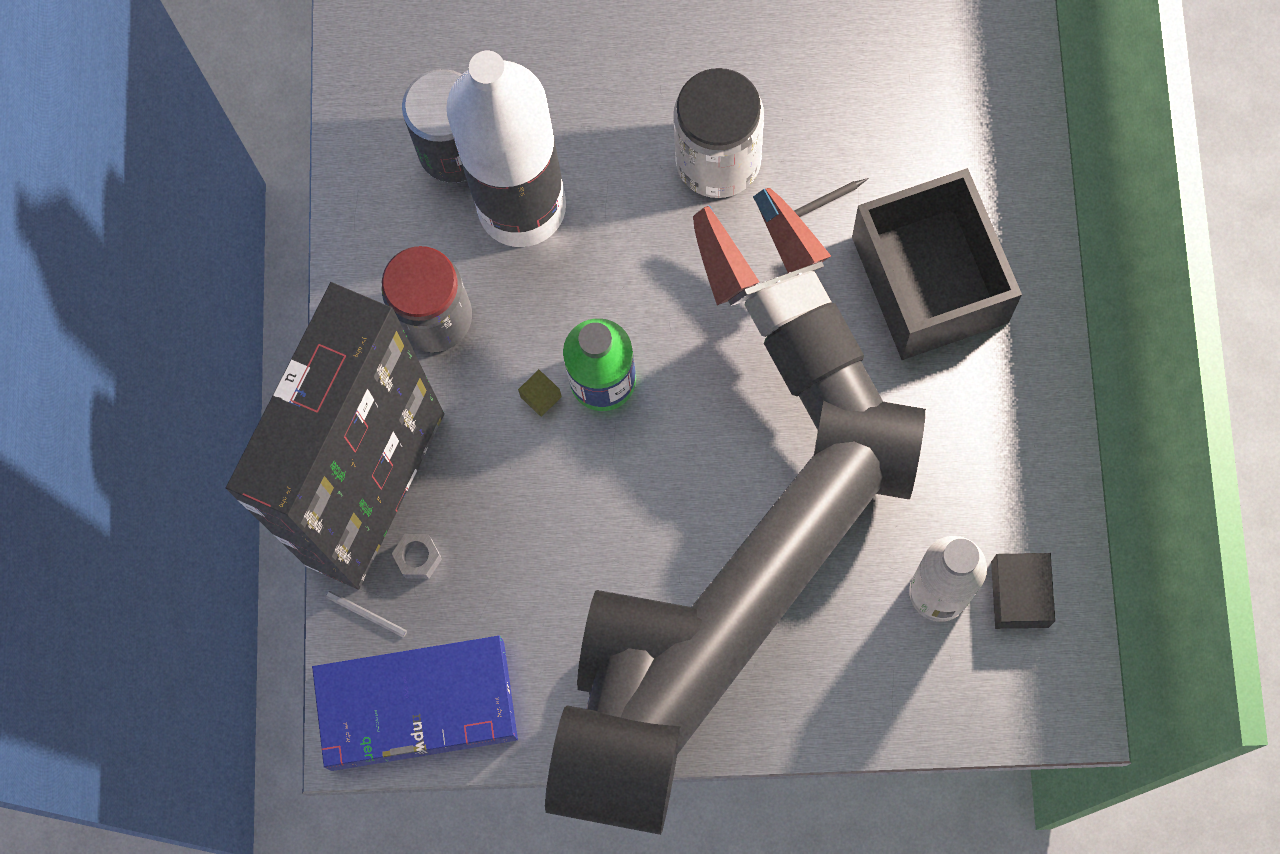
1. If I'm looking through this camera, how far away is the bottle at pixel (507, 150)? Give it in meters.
1.70 m
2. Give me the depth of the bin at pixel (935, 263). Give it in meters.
1.91 m
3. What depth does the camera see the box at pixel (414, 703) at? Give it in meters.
1.78 m
